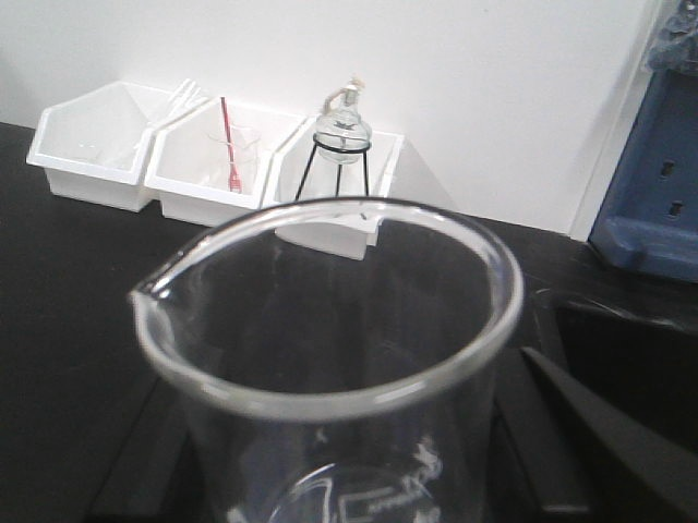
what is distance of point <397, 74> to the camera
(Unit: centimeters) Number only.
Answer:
79.5
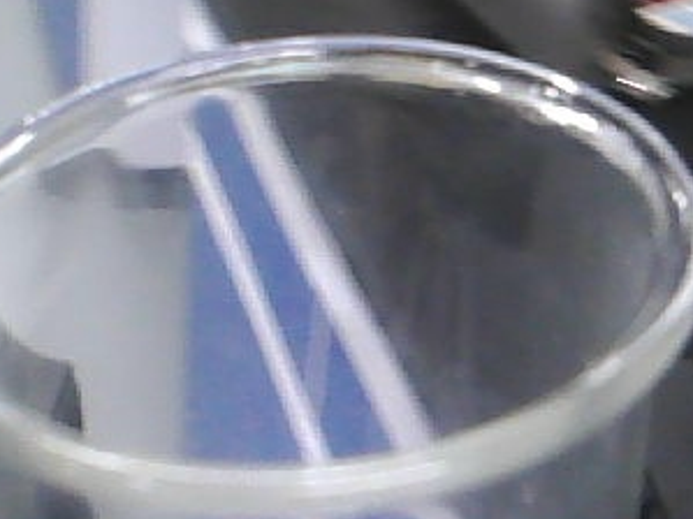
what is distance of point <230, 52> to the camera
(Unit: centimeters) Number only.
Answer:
13.3
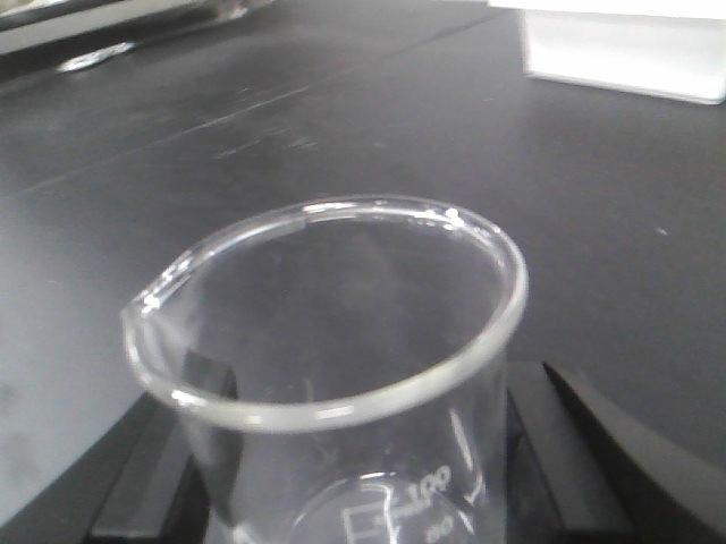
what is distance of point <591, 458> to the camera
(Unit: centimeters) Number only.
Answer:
8.1
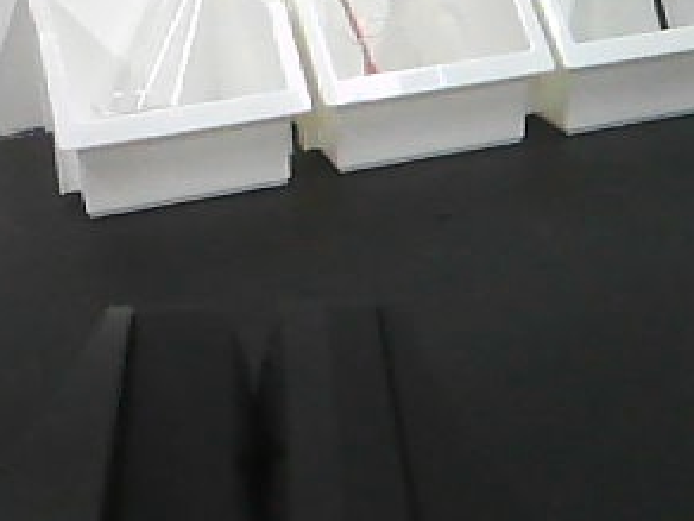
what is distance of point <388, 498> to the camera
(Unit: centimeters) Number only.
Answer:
8.8
